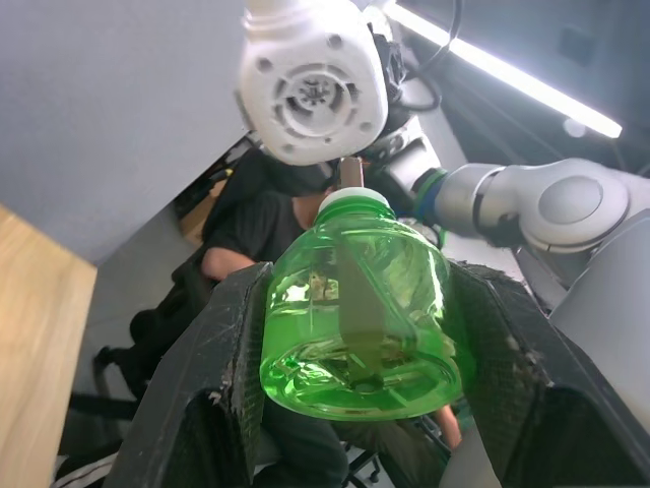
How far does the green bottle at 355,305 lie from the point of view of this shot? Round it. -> It's roughly 8 centimeters from the lens.
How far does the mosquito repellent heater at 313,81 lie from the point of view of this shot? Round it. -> It's roughly 14 centimeters from the lens.
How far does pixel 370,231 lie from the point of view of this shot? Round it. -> It's roughly 9 centimeters from the lens.
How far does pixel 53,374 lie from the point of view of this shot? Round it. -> It's roughly 31 centimeters from the lens.
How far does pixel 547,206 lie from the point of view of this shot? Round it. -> It's roughly 27 centimeters from the lens.
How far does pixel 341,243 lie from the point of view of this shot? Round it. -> It's roughly 9 centimeters from the lens.
